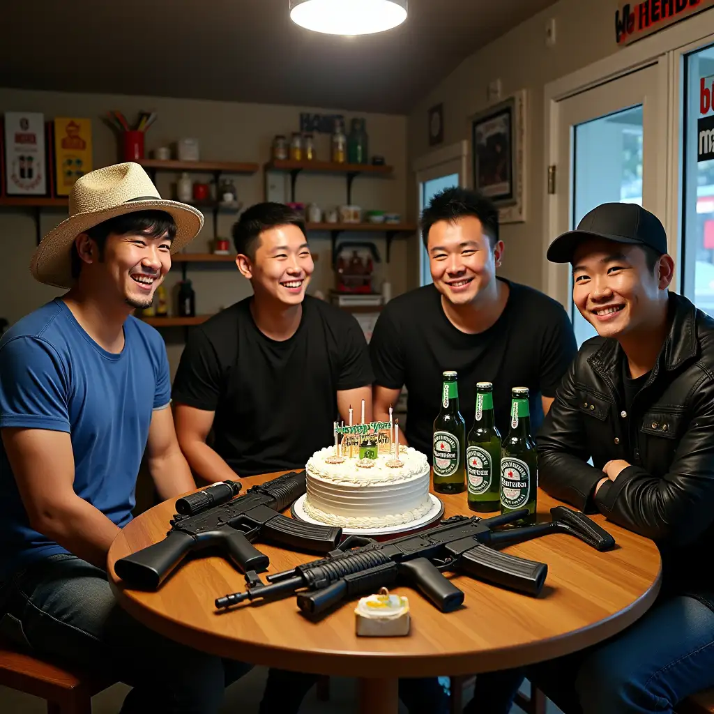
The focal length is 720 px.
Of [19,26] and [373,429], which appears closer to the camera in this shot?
[373,429]

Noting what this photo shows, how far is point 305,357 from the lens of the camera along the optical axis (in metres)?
2.59

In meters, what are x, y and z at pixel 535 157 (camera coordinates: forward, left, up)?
(3.66, -0.91, 1.02)

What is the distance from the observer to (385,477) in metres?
1.50

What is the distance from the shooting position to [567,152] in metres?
3.42

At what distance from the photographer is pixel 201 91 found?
182 inches

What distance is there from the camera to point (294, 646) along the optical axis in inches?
42.8

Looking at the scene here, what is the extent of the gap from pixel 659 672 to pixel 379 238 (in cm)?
421

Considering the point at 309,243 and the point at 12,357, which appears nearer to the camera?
the point at 12,357

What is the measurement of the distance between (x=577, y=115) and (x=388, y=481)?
2.47 meters

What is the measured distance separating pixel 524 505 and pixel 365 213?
3.89m

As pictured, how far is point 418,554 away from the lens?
1335mm

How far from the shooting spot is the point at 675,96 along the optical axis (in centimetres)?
272

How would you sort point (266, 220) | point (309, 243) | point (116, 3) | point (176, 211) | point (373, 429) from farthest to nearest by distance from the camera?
1. point (309, 243)
2. point (116, 3)
3. point (266, 220)
4. point (176, 211)
5. point (373, 429)

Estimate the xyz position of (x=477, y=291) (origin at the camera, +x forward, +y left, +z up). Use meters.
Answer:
(2.39, -0.40, 0.22)

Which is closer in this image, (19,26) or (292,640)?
(292,640)

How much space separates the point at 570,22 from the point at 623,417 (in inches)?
89.8

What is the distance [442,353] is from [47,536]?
1.36m

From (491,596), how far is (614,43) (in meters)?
2.62

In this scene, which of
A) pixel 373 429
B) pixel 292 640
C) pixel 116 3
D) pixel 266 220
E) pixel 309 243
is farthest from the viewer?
pixel 309 243

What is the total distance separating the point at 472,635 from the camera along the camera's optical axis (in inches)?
44.1

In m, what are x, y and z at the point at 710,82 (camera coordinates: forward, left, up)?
(2.62, -1.29, 1.00)

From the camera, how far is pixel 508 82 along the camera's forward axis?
3834mm
